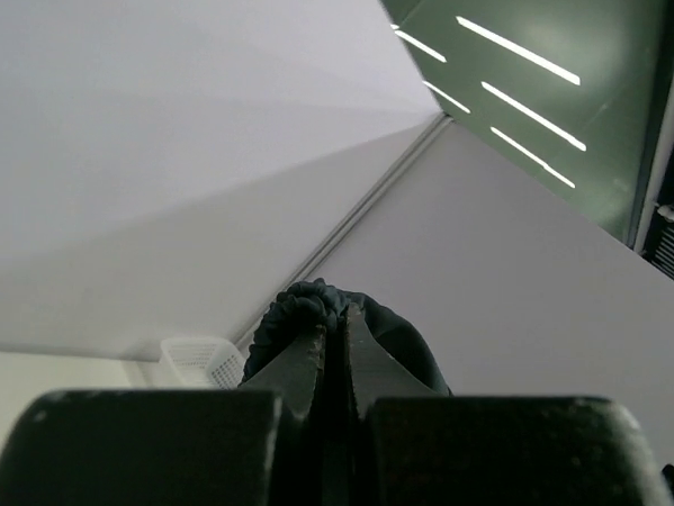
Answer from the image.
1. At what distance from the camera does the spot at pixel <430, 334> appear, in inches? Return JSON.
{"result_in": 40.0}
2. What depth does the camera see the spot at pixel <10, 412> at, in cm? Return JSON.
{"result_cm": 72.5}
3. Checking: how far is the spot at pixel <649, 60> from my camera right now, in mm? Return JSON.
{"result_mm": 2216}
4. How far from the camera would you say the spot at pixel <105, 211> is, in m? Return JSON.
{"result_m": 0.734}
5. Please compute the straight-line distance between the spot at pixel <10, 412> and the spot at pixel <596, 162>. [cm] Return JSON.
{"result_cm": 340.8}
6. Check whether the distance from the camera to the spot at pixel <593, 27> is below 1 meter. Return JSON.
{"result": false}
